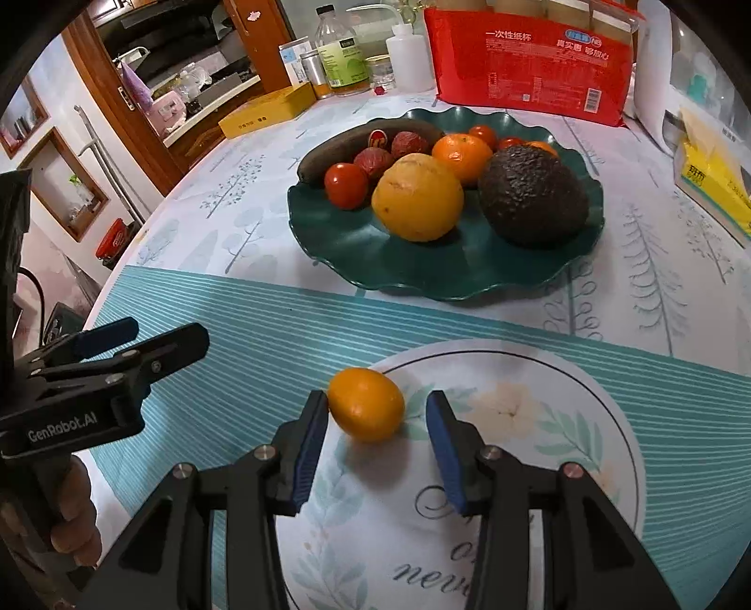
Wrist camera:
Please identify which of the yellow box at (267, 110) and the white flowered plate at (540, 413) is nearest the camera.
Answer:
white flowered plate
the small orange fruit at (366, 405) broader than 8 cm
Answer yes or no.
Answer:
no
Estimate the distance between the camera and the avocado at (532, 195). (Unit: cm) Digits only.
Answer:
12.3
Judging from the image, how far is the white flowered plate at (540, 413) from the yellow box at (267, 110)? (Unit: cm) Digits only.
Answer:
56.7
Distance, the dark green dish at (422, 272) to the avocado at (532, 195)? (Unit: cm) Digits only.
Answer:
7.6
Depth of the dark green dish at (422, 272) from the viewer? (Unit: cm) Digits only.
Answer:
15.9
